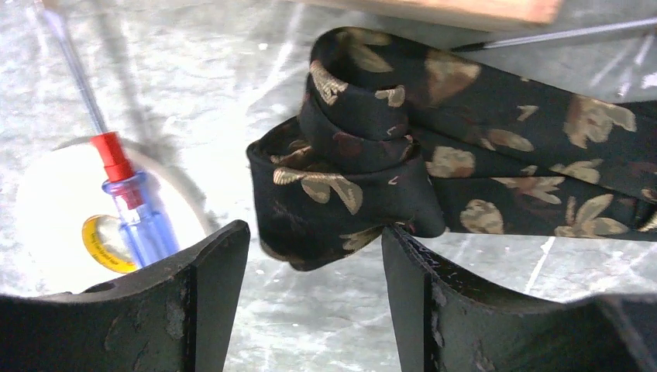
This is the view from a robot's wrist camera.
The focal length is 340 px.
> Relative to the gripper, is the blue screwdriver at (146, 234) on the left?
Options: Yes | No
Yes
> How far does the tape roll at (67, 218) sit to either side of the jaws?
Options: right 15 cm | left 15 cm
left 15 cm
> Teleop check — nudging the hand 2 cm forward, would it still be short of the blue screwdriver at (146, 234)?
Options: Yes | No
No
